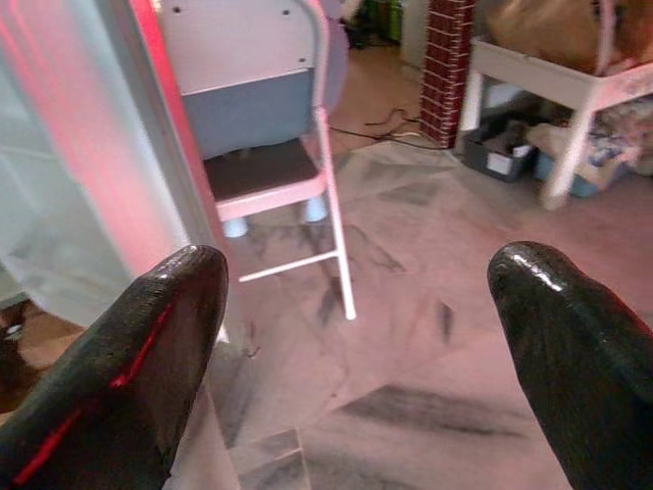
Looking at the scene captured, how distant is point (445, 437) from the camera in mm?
797

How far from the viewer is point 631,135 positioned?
1.181 metres

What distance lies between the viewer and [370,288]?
106.9 cm

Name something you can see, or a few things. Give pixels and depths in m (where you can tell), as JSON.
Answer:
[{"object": "white bench", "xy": [555, 86]}, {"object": "folding chair", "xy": [266, 152], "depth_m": 0.864}]

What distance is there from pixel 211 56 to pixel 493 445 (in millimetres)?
851

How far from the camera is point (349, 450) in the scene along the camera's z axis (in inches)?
31.09

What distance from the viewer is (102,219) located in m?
0.429

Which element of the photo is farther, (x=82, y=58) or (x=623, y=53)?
(x=623, y=53)

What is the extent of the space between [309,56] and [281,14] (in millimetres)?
96

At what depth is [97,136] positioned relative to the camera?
39.2 centimetres

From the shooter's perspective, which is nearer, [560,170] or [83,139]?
[83,139]

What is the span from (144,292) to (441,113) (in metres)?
1.598

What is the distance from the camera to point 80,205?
436 millimetres

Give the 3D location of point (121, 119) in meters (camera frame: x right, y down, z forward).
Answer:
(-0.202, -0.119, 0.401)

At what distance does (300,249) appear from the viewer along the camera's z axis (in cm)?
119.8

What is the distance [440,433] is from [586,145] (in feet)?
3.018

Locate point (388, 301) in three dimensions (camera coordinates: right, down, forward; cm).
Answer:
(15.6, 15.4, 103.3)

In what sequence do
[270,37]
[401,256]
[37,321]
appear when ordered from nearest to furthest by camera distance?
[270,37]
[37,321]
[401,256]
